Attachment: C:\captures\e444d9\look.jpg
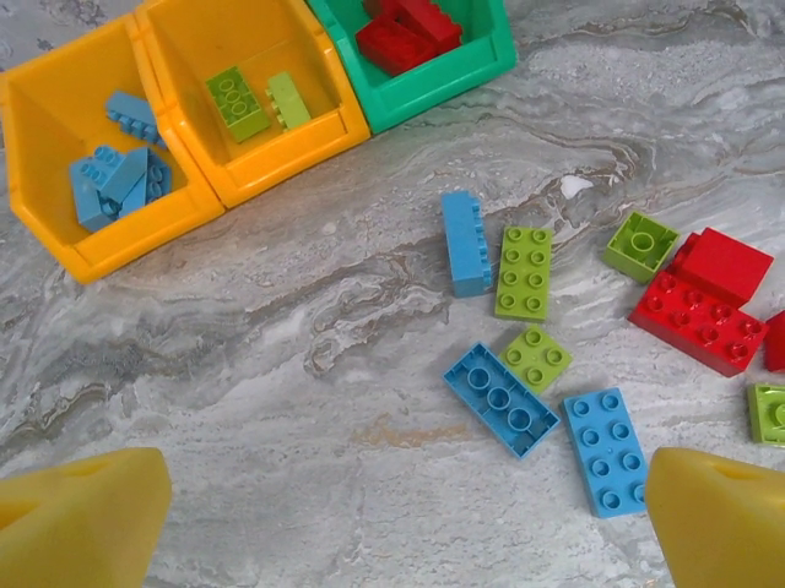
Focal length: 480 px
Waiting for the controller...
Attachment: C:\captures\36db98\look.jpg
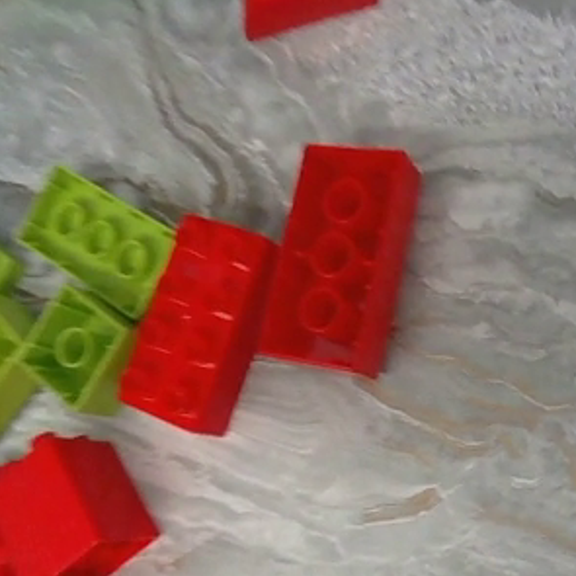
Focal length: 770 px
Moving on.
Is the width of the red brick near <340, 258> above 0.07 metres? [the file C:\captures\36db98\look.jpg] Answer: no
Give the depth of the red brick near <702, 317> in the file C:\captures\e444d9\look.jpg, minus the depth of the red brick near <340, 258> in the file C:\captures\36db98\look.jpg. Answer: 0.052 metres
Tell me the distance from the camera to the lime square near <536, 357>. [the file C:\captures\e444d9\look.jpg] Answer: around 0.282 metres
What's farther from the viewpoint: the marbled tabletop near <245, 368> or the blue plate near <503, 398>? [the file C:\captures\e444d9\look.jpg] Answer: the marbled tabletop
